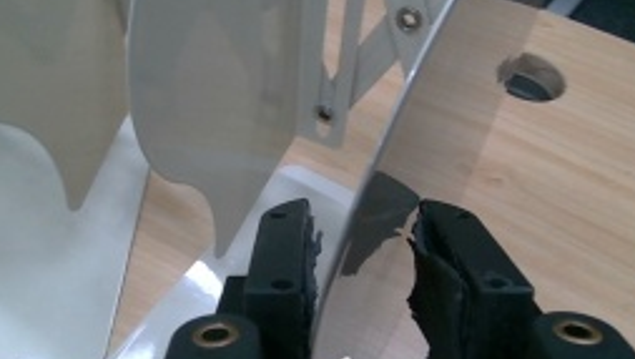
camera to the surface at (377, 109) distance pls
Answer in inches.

The surface at (377, 109) sits about 11.9 in away.

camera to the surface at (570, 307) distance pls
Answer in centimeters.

Depth: 22.9 cm.

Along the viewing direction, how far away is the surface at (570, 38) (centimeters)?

It's 36.8 cm away.

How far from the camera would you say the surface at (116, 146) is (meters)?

Approximately 0.266 m.

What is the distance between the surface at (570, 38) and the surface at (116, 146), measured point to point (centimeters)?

It comes to 29.6 cm.

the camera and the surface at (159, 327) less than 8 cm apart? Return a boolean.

false

